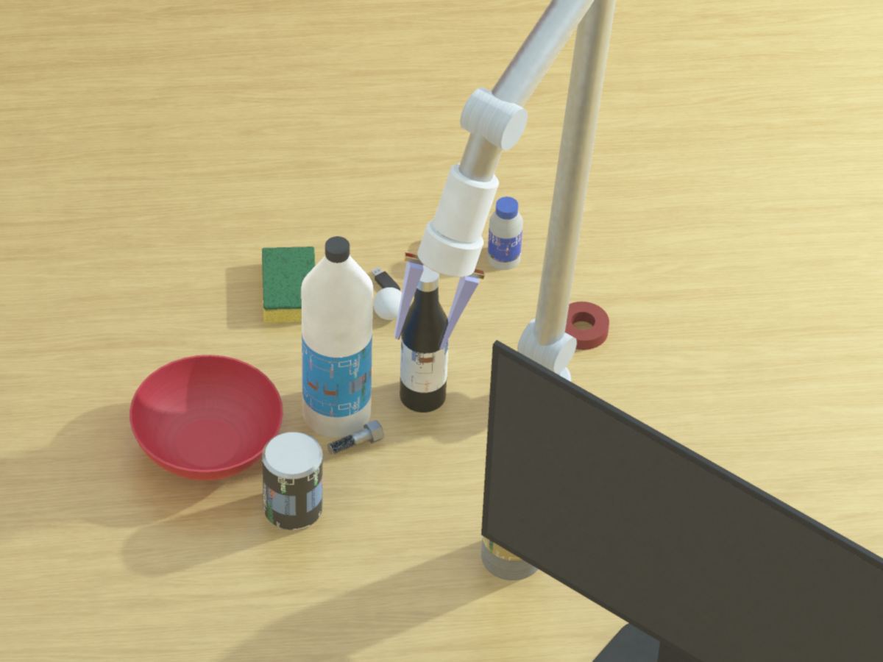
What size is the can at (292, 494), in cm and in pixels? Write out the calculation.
Actual span ~ 12.6 cm
Endpoints: (292, 432), (292, 529)
Span in the image = 529 - 432 = 97 px
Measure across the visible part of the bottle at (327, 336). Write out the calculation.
Actual span ~ 8.7 cm
Endpoints: (302, 336), (371, 336)
Span in the image = 371 - 302 = 69 px
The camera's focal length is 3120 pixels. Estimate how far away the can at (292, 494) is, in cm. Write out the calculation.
Distance from the camera = focal length * actual span / span in the image = 3120 * 12.6 / 97 = 405.3 cm
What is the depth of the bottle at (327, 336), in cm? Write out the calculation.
Distance from the camera = focal length * actual span / span in the image = 3120 * 8.7 / 69 = 393.4 cm
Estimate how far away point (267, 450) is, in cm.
381.5
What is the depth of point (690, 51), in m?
4.472
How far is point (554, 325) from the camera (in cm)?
391.3
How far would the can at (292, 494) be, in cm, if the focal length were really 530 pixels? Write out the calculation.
Distance from the camera = focal length * actual span / span in the image = 530 * 12.6 / 97 = 68.8 cm
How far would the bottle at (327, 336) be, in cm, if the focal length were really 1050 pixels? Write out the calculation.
Distance from the camera = focal length * actual span / span in the image = 1050 * 8.7 / 69 = 132.4 cm
